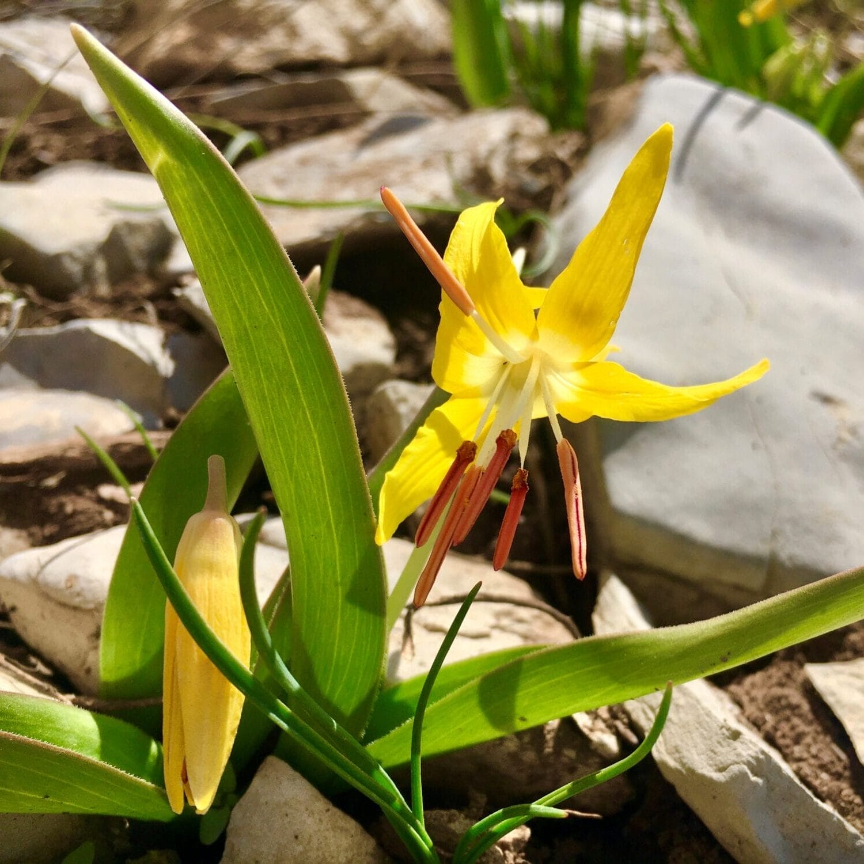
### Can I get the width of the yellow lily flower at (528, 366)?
Probably around 4.4 centimeters.

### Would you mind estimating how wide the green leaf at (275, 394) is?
Maybe 2.1 centimeters.

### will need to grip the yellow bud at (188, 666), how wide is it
That'd be about 0.9 centimeters.

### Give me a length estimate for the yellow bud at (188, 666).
About 4.0 centimeters, I think.

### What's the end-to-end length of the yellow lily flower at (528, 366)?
Probably 6.2 centimeters.

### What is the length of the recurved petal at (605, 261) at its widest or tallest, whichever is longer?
I'd say 2.9 centimeters.

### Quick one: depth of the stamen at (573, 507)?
Somewhere near 14.7 centimeters.

